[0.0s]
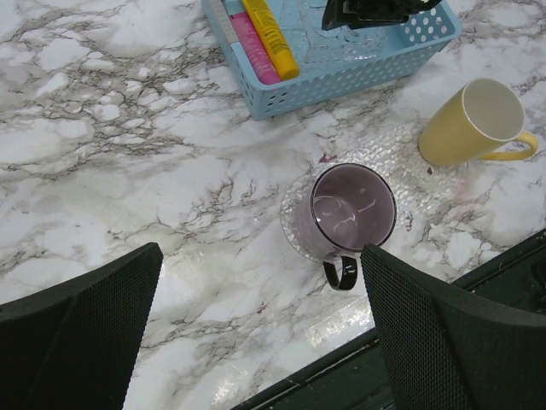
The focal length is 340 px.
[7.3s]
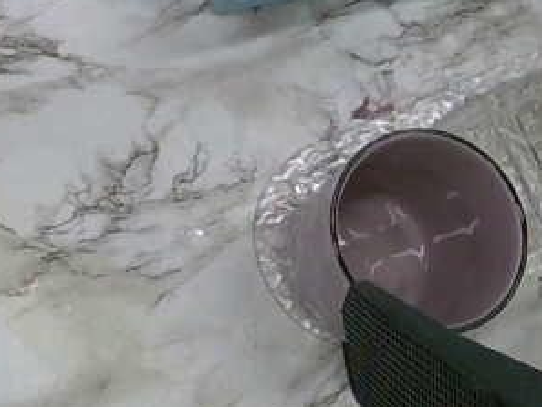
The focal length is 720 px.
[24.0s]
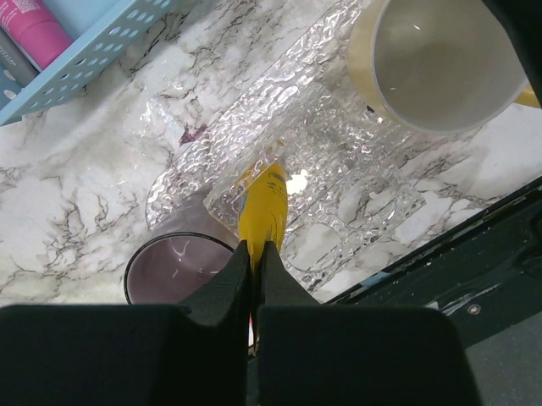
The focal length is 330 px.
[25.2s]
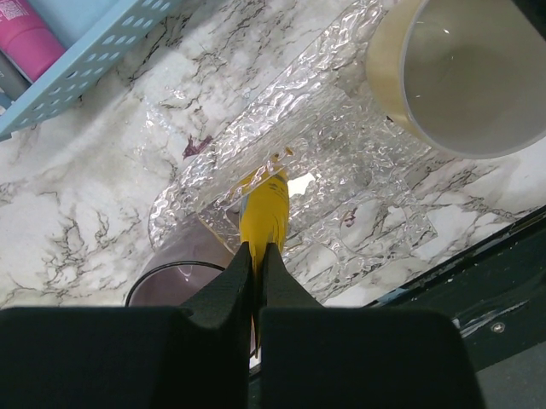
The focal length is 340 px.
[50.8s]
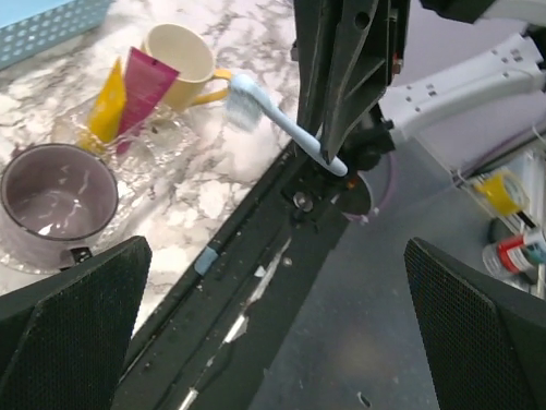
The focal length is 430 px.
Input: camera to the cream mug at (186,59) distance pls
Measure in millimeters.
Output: around 513 millimetres
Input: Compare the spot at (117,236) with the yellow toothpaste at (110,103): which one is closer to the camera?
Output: the yellow toothpaste at (110,103)
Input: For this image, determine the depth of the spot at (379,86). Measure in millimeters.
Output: around 276 millimetres
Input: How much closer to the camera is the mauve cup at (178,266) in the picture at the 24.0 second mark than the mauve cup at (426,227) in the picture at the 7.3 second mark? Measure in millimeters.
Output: 96 millimetres
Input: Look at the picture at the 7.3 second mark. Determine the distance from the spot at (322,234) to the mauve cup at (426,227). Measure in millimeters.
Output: around 94 millimetres
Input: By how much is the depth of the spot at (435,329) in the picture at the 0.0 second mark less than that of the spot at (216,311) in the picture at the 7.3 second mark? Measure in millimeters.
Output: 293 millimetres
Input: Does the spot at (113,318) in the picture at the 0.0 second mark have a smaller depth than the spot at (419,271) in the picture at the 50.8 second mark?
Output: yes
